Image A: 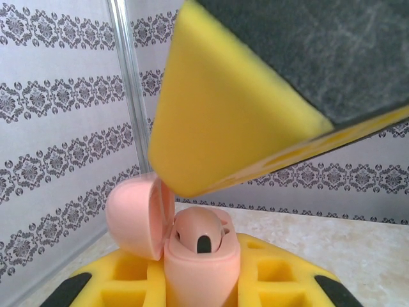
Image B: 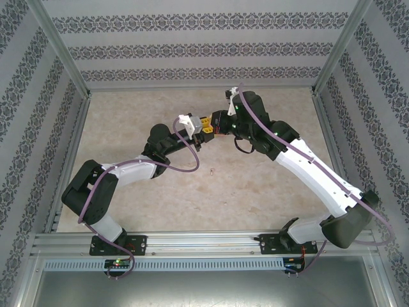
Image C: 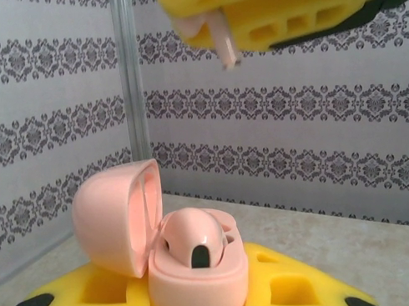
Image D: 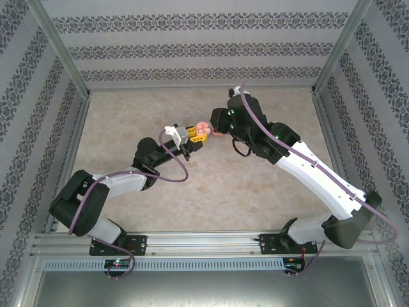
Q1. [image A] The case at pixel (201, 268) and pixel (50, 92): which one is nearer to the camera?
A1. the case at pixel (201, 268)

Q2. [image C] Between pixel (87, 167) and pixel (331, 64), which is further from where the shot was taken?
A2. pixel (87, 167)

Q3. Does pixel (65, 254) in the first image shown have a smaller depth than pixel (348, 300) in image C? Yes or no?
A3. no

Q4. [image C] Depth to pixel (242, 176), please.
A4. 76.8 cm

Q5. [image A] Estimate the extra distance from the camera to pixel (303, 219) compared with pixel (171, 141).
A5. 52.1 cm

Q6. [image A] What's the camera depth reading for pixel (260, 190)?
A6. 69.5 cm

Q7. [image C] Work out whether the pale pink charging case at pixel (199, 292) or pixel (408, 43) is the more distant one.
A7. pixel (408, 43)

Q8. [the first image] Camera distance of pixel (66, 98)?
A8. 56.1 cm

